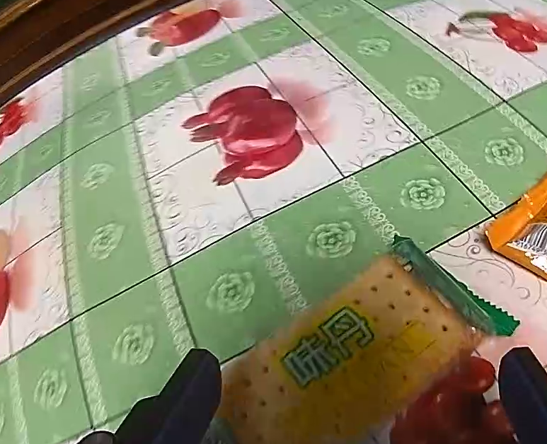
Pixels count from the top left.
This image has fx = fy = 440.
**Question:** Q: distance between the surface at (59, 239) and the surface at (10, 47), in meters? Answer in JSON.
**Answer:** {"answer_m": 0.891}

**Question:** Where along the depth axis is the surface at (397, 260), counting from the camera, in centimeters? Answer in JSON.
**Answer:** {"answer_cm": 15.2}

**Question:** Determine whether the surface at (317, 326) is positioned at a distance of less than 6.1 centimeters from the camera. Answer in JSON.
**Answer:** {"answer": false}

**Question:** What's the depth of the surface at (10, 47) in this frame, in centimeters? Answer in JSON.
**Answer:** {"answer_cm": 83.6}

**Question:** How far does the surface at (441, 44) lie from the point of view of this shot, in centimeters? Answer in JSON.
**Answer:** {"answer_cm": 26.0}

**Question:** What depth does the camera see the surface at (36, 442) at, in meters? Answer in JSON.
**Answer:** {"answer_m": 0.164}

